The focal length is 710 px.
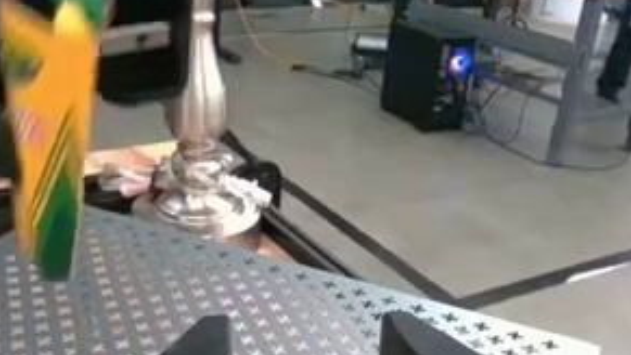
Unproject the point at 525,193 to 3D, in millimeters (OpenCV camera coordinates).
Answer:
(866, 73, 3014)

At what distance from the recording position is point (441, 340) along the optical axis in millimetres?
96

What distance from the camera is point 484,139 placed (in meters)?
3.590

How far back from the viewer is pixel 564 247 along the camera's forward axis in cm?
261.3

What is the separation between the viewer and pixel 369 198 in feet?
9.498

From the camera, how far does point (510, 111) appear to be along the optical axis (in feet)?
12.044

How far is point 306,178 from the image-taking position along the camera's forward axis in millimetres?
3018

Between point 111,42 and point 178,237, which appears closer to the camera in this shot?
point 111,42

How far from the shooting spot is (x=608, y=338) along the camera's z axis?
2106mm

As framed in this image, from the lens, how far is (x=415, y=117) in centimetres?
365.0

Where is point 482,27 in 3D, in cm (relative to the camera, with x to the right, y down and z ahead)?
(79.9, -72.3, 356.2)

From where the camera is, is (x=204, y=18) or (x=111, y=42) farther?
(x=204, y=18)

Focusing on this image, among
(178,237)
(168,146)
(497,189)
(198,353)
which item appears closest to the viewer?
(198,353)

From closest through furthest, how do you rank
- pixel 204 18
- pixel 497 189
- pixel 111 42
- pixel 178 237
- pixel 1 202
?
pixel 111 42 → pixel 178 237 → pixel 204 18 → pixel 1 202 → pixel 497 189

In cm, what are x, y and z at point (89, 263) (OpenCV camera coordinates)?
(-12.3, 4.7, 37.4)

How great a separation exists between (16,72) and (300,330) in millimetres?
194

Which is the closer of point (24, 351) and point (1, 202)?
point (24, 351)

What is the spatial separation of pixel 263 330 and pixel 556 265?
2.331 metres

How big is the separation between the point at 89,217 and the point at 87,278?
7.1 centimetres

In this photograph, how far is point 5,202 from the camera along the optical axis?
0.694m

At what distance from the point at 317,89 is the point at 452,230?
176.7cm

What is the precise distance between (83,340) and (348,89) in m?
3.993

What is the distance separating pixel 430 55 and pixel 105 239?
3.275 metres
